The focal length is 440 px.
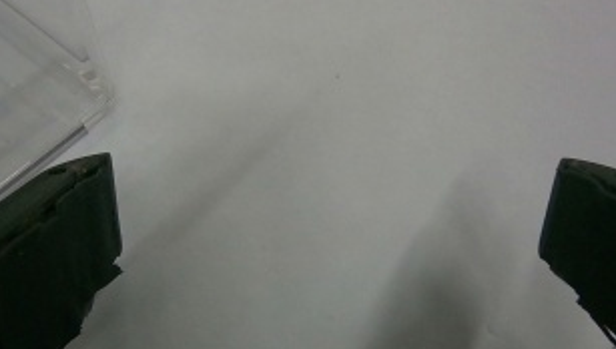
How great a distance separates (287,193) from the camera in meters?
0.118

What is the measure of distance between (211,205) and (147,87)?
4.2 cm

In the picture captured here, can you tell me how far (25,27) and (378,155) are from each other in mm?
113

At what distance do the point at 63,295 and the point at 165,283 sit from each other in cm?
3.4

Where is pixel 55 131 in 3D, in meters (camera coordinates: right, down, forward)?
(-0.068, -0.012, 0.113)

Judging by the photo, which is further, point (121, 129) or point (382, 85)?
point (382, 85)

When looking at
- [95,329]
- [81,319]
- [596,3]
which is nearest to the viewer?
[81,319]

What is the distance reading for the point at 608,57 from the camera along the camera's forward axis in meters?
0.166

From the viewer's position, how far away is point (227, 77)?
0.430 ft

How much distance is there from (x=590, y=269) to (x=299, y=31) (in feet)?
0.349

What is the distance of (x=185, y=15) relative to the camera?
0.139m

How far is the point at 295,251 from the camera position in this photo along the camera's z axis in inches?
4.37

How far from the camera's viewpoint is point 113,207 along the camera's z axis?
8.3 centimetres

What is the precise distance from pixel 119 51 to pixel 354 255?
0.092 meters

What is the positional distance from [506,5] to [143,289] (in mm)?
164

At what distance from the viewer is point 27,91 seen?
0.117 m

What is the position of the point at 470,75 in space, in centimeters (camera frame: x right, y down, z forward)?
(5.5, -3.4, 14.9)

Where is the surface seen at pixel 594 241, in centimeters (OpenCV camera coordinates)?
(5.0, 1.2, 7.9)

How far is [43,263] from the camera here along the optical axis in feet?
0.209

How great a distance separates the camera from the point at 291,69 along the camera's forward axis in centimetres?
13.7

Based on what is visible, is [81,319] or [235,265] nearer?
[81,319]

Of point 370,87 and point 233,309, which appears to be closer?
point 233,309

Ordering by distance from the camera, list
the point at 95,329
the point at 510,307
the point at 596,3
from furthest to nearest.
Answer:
the point at 596,3, the point at 510,307, the point at 95,329
